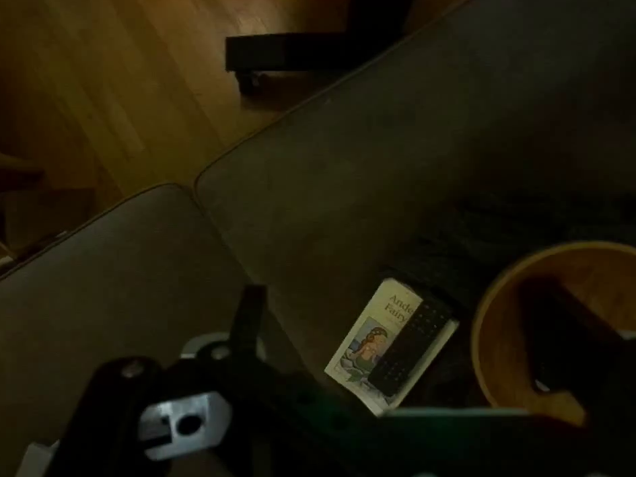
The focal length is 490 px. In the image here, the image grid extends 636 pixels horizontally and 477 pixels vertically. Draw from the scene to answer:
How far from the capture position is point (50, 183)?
1.27 meters

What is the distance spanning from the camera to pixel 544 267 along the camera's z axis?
27.00 inches

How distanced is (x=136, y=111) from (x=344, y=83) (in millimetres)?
686

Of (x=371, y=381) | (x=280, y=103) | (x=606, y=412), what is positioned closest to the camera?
(x=606, y=412)

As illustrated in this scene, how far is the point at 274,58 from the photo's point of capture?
3.567ft

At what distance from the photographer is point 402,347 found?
2.410 feet

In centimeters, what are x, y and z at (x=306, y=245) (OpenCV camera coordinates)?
(-1.9, 1.2, 79.5)

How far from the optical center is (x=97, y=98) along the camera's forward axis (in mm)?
1252

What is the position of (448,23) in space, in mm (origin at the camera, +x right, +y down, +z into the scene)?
(202, -332, 770)

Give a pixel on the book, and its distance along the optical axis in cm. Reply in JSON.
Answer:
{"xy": [395, 299], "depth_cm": 74.0}

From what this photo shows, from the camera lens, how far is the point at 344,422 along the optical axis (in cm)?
8.5

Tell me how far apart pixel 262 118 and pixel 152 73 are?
30.2 cm

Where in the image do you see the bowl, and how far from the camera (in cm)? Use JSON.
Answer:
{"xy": [590, 247], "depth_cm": 62.8}

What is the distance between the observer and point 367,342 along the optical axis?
765 mm

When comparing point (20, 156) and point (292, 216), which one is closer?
point (292, 216)

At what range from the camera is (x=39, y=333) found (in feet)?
2.71

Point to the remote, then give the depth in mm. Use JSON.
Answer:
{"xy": [412, 346], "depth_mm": 726}

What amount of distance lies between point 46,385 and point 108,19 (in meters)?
0.91

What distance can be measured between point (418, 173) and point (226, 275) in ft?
1.16

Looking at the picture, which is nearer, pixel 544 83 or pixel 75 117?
pixel 544 83
